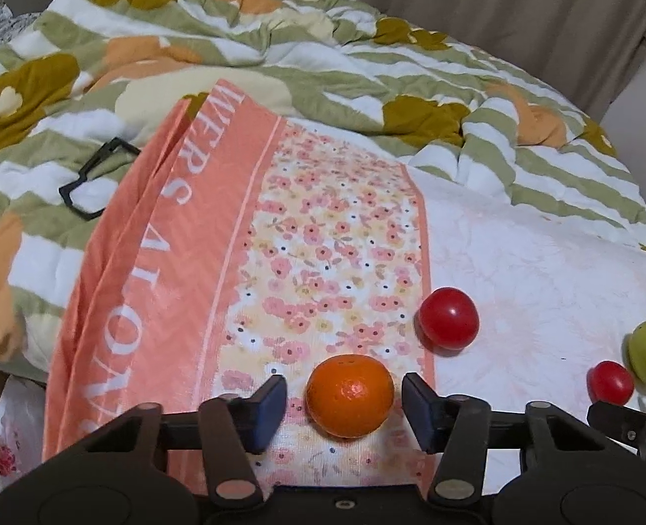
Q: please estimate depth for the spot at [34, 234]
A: Looks like 374 millimeters.
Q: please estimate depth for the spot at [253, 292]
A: Looks like 188 millimeters.
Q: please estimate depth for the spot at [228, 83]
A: Looks like 269 millimeters.
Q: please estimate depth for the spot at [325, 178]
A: Looks like 245 millimeters.
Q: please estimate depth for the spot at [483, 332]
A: Looks like 201 millimeters.
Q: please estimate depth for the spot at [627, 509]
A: Looks like 37 millimeters.
